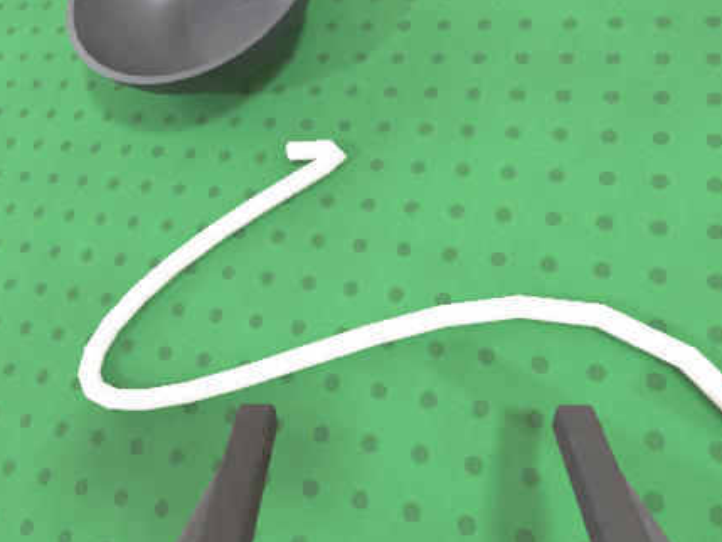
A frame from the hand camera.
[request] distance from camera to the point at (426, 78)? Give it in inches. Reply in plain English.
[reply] Approximately 7.2 inches.
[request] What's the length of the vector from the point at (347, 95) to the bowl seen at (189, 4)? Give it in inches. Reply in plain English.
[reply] Just about 3.5 inches.
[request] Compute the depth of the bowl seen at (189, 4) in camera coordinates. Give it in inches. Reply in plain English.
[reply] 8.6 inches.
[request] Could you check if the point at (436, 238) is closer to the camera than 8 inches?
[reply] Yes.
